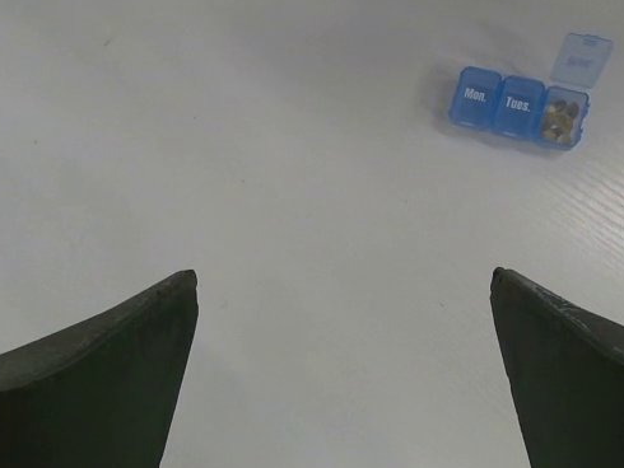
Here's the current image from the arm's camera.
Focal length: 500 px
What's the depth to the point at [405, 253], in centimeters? Roughly 34.7 cm
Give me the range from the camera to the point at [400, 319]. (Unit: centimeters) Roughly 34.2 cm
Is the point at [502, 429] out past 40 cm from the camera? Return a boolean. False
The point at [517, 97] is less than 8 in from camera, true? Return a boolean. False
